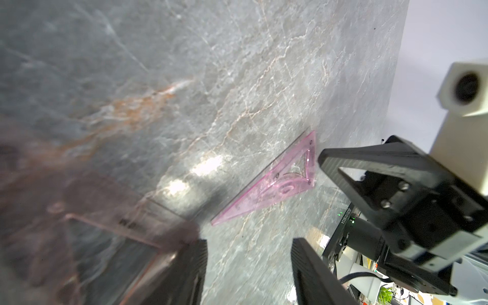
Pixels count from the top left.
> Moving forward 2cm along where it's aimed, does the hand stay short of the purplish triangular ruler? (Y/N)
Y.
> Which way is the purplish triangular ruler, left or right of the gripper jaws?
right
